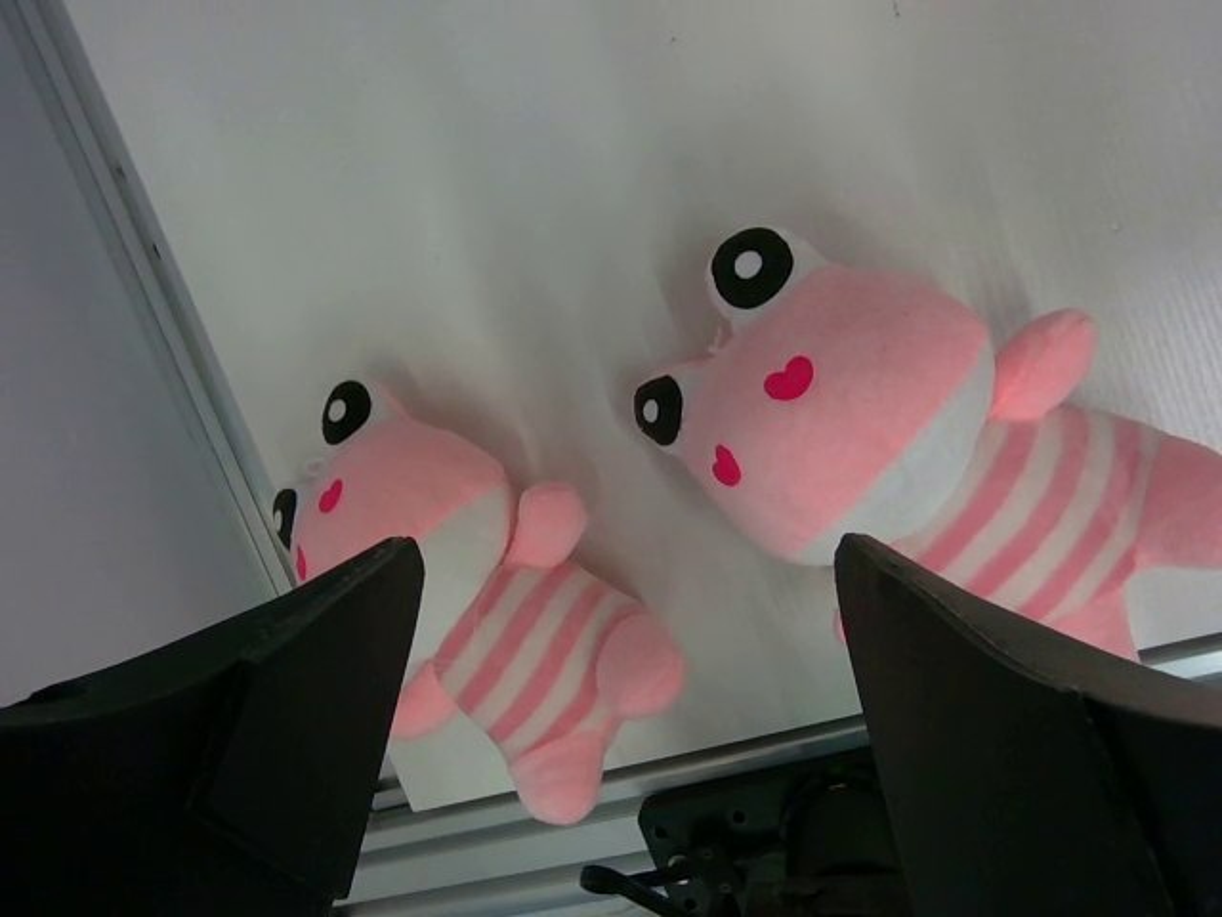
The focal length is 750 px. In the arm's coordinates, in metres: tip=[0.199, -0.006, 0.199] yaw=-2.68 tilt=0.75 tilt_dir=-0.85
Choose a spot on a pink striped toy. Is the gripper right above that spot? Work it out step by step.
Pink striped toy: pixel (554, 658)
Spot straight below the gripper: (709, 466)
Error right in the picture ≈ -0.062 m
Error up in the picture ≈ -0.081 m
Picture right, in the arm's axes = (cos(yaw), sin(yaw)) = (cos(-2.68), sin(-2.68)) = (-0.895, -0.445)
Picture up, in the arm's axes = (-sin(yaw), cos(yaw)) = (0.445, -0.895)
Move = error right × picture right + error up × picture up = -0.062 × (-0.895, -0.445) + (-0.081) × (0.445, -0.895) = (0.019, 0.100) m
New position = tip + move = (0.199, -0.006) + (0.019, 0.100) = (0.218, 0.094) m
Length of the move = √(0.019² + 0.100²) = 0.102 m
Lined up (within 0.02 m)? 0.102 ≥ 0.02, so no
